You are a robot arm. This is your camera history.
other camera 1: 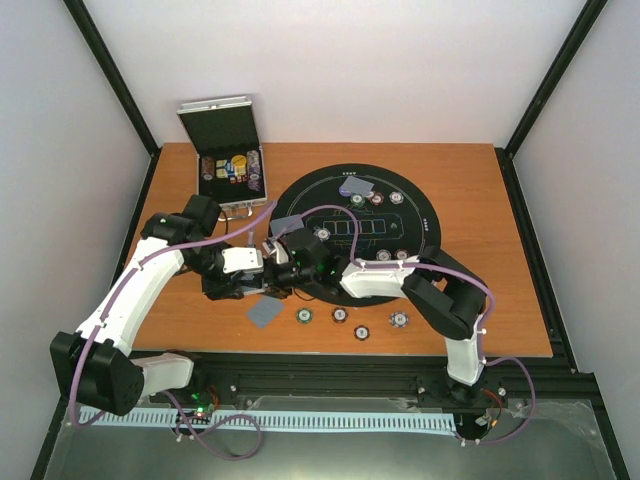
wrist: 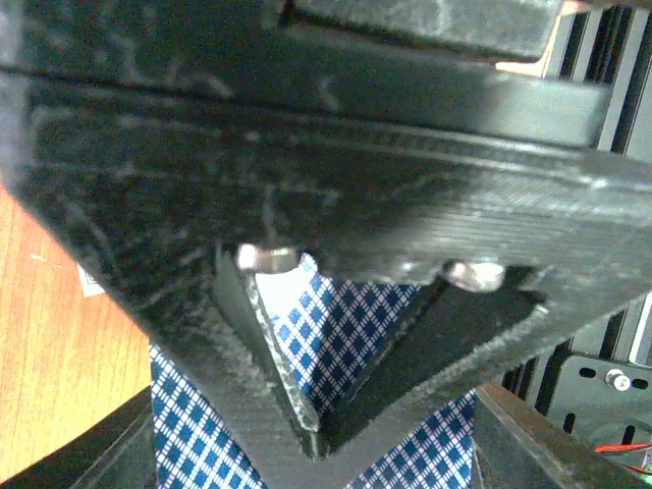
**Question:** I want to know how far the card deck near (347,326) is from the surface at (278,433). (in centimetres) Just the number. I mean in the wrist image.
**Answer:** 2.1

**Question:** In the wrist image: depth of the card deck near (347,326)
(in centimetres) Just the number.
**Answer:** 7.3

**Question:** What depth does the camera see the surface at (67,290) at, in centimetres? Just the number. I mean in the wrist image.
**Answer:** 23.8

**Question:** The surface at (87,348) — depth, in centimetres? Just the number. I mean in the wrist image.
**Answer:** 24.1

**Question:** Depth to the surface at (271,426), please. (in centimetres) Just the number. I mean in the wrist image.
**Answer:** 6.2

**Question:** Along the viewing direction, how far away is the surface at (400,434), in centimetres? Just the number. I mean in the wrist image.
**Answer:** 6.6

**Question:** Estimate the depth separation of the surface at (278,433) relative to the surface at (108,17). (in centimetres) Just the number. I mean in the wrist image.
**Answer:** 3.7

